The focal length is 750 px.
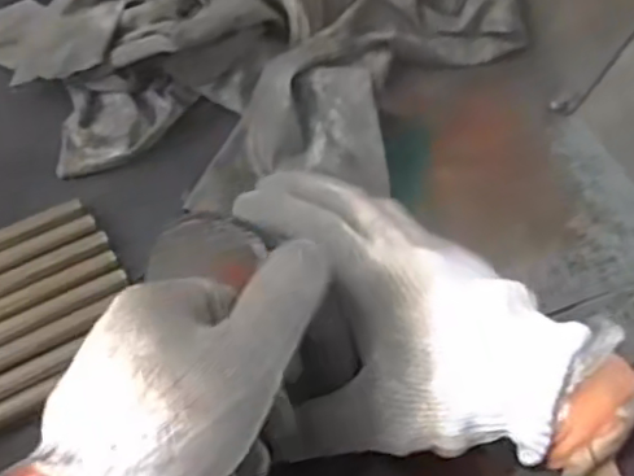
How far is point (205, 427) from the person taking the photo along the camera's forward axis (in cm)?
25.3

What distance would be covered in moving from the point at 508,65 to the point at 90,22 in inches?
11.64

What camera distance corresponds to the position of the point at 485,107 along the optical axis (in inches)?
22.40

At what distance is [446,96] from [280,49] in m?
0.134

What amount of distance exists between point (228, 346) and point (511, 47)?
0.394 metres

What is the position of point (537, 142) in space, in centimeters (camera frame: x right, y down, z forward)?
(14.0, -6.2, 55.1)

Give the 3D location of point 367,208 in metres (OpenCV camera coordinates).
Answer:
(0.022, -0.014, 0.381)

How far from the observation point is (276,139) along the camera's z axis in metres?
0.476

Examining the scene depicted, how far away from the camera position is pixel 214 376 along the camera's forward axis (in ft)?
0.845

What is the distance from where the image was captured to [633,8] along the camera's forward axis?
508 millimetres

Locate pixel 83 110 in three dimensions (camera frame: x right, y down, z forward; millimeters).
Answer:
(-153, -83, 480)

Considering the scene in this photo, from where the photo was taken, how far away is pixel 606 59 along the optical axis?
1.745 feet

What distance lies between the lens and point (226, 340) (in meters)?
0.267

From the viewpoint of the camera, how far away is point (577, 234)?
0.513 m

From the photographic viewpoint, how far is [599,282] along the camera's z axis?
509 mm

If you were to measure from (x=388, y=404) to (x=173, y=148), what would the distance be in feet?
0.768

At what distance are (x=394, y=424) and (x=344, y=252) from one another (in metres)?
0.080
